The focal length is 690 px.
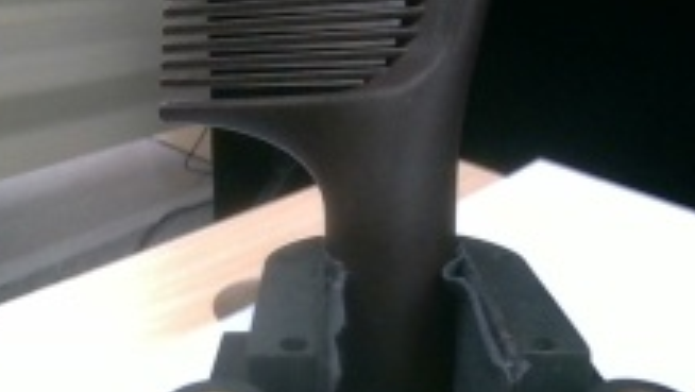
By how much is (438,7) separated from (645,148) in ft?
2.25

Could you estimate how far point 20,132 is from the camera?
1.35 m

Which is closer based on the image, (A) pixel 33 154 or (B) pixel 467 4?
(B) pixel 467 4

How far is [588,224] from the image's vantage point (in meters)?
0.41

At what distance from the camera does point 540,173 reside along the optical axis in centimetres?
47.7

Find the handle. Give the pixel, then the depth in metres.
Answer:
(390, 304), 0.094 metres

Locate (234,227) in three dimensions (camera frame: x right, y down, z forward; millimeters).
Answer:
(-69, 20, 419)

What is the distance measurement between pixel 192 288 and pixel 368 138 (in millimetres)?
285

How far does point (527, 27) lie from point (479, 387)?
749mm

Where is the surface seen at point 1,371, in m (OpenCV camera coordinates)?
(-0.147, 0.074, 0.283)

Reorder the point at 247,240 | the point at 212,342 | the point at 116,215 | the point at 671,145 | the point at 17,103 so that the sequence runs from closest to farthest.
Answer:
1. the point at 212,342
2. the point at 247,240
3. the point at 671,145
4. the point at 17,103
5. the point at 116,215

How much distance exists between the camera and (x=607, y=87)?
72.5 cm

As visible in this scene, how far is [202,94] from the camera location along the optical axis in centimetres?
8.8

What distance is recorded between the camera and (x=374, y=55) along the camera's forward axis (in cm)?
8.5

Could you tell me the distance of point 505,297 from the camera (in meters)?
0.09

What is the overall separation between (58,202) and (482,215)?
1.58 meters

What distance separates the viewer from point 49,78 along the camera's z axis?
4.459ft

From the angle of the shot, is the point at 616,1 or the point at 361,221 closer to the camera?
the point at 361,221
